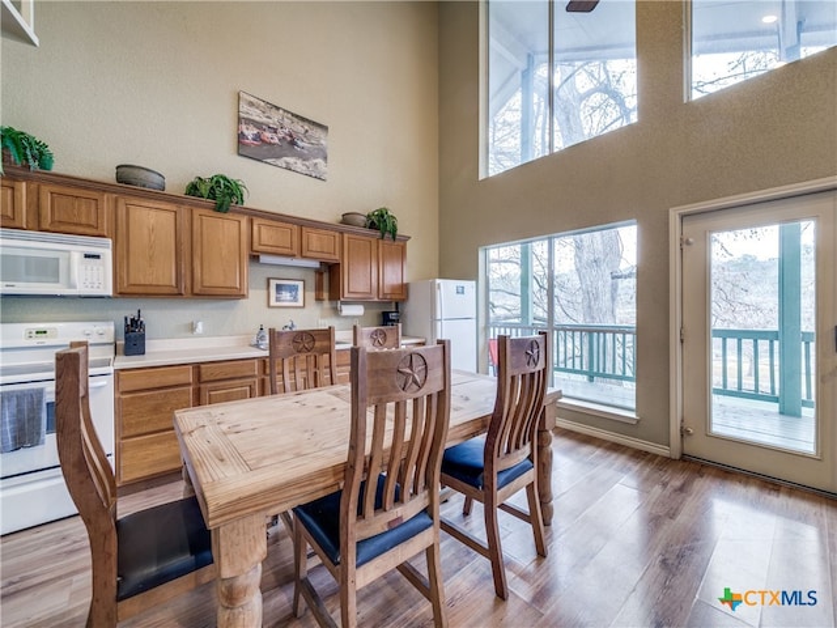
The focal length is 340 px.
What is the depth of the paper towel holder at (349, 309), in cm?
397.9
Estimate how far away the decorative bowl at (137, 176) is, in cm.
251.4
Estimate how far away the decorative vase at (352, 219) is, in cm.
385.7
